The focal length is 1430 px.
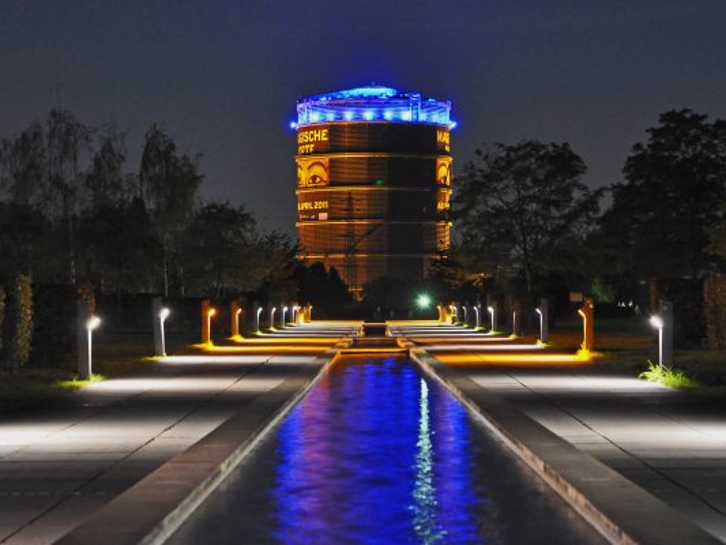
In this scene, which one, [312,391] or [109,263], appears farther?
[109,263]

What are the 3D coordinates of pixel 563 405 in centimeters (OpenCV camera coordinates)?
(312, 207, 2231)

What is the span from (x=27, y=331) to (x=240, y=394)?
26.5 ft

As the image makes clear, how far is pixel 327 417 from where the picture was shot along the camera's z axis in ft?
69.2

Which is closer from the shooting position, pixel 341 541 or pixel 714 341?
pixel 341 541

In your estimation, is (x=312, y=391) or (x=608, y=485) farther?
(x=312, y=391)

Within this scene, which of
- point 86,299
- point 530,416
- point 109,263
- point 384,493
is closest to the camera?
point 384,493

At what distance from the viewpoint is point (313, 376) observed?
29.6 meters

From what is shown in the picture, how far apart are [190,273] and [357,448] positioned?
5281 centimetres

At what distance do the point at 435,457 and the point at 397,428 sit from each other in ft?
11.0

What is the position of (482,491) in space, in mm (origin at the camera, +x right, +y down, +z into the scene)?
(1110, 2024, 13270)

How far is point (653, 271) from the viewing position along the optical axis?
2740 inches

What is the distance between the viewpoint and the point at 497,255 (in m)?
66.5

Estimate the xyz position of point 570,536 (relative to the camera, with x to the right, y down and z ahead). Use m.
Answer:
(1.57, 2.00, 10.86)

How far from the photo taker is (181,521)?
1148 centimetres

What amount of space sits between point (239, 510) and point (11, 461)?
3856 mm

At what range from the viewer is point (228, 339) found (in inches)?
2059

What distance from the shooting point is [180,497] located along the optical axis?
11.9 metres

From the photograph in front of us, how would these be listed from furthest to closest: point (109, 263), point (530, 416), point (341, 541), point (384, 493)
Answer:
1. point (109, 263)
2. point (530, 416)
3. point (384, 493)
4. point (341, 541)

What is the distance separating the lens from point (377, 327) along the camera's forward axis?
72.5 metres

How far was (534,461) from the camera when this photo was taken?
14.9 meters

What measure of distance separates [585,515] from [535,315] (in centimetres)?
5198

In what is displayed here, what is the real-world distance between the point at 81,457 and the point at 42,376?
14053 millimetres
